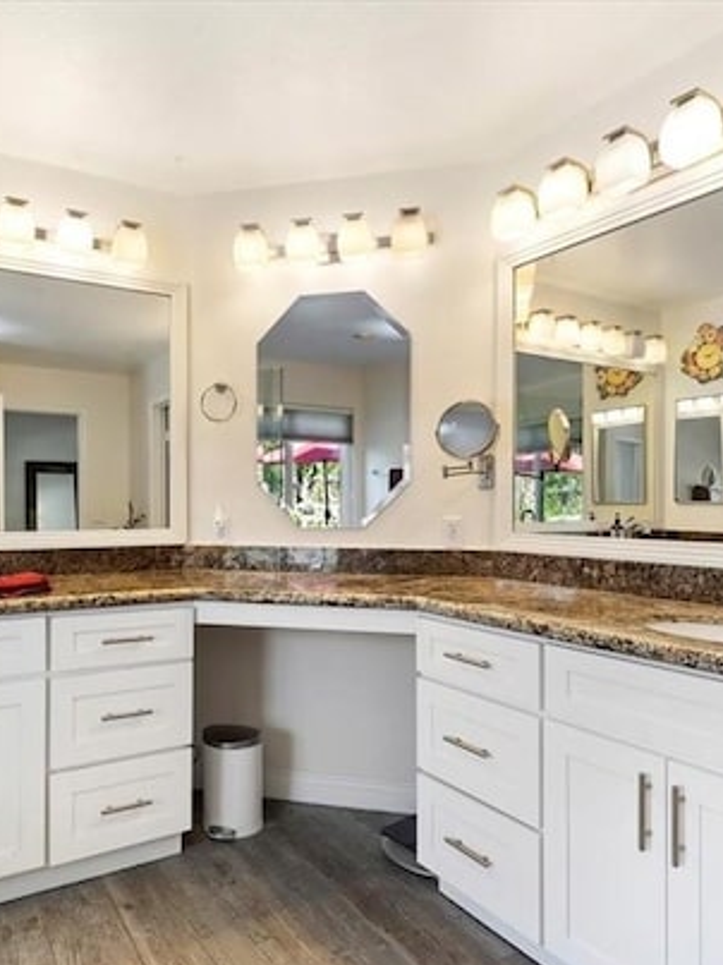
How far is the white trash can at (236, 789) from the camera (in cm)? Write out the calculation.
Endpoints: (231, 723), (230, 840)
Actual size: about 39.2 cm
Apparent size = sqrt((231 - 230)^2 + (840 - 723)^2) = 117 px
Focal length: about 740 px
Distance = focal length * actual size / apparent size = 740 * 39.2 / 117 = 247.9 cm
